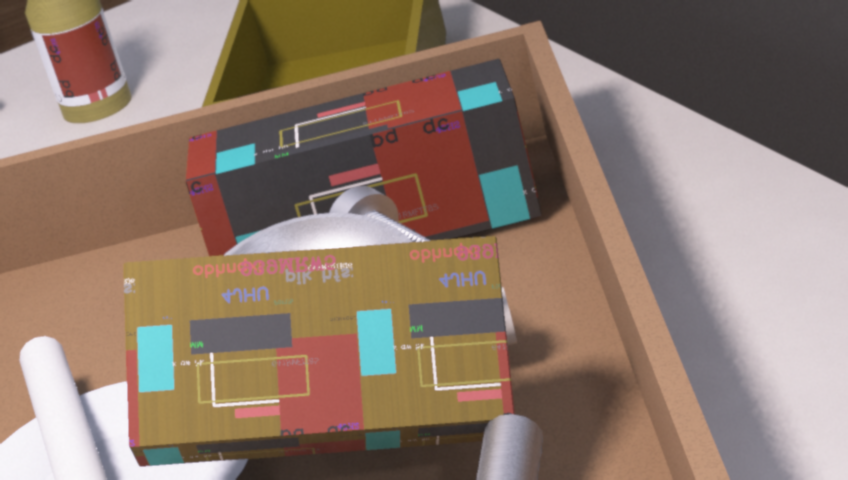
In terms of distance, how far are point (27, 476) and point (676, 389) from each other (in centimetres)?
36.7

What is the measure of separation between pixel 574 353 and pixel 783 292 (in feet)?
0.380

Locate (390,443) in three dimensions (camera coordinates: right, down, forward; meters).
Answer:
(-0.016, 0.095, 0.898)

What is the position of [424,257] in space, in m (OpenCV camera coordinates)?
(0.000, 0.008, 0.900)

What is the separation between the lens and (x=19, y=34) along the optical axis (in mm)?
3774

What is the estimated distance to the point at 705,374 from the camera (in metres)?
0.963

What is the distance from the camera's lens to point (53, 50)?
4.543 ft

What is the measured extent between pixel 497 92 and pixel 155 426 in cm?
33.3

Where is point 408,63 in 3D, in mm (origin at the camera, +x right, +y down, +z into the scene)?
(-10, -109, 1188)

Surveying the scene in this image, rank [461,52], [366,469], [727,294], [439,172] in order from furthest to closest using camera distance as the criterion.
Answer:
1. [461,52]
2. [439,172]
3. [727,294]
4. [366,469]

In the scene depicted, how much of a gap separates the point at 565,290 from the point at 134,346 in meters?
0.274

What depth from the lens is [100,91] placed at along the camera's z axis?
1403mm

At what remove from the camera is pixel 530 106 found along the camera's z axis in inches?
47.65

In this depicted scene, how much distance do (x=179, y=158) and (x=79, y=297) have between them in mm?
107

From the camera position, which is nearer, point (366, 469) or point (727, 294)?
point (366, 469)

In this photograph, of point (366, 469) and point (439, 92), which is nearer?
point (366, 469)

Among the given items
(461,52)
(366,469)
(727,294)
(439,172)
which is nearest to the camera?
(366,469)

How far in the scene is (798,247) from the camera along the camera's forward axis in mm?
1045

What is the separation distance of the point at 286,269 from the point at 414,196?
224 mm

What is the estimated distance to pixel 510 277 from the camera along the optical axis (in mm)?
1081

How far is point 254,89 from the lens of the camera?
4.477 feet

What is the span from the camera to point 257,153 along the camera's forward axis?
110.7cm
